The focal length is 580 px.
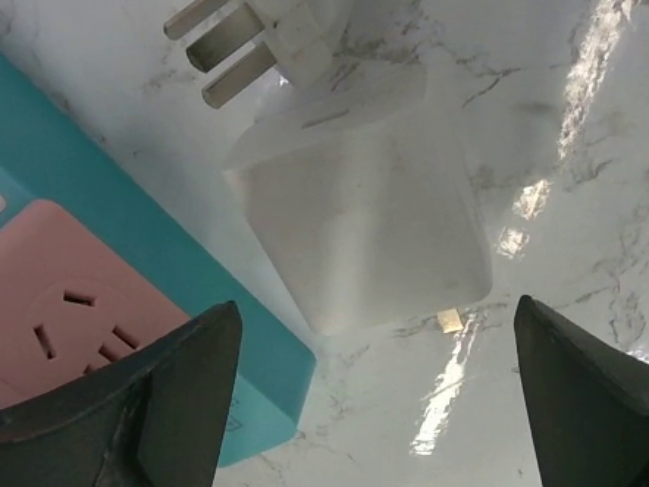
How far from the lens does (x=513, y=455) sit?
226 millimetres

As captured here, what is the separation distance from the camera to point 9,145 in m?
0.151

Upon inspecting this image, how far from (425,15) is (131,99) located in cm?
8.5

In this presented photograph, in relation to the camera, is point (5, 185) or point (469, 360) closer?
point (5, 185)

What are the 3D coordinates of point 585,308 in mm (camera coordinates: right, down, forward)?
(84, 21, 179)

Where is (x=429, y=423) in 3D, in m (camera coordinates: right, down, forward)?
(0.042, 0.071, 0.224)

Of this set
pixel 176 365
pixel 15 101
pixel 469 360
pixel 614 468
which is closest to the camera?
pixel 614 468

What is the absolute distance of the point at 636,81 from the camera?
0.137 m

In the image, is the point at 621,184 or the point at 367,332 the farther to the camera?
the point at 367,332

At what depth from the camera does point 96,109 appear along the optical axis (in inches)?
6.72

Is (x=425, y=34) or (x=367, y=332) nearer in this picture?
(x=425, y=34)

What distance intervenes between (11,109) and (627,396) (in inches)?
6.14

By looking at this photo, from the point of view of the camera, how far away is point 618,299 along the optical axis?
0.572ft

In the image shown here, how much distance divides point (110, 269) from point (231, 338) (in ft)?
0.107

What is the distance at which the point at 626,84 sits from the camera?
0.138 metres

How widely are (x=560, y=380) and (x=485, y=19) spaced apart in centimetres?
8.6

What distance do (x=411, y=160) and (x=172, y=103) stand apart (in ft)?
0.247

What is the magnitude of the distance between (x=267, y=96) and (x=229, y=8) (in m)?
0.024

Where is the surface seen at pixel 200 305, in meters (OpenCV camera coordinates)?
(-0.036, 0.019, 0.176)

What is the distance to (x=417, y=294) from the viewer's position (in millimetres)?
148

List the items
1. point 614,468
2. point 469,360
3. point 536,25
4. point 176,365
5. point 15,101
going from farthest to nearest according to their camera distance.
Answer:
point 469,360
point 15,101
point 536,25
point 176,365
point 614,468

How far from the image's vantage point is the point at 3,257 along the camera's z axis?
0.404 feet

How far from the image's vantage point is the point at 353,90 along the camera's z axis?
15.1 centimetres
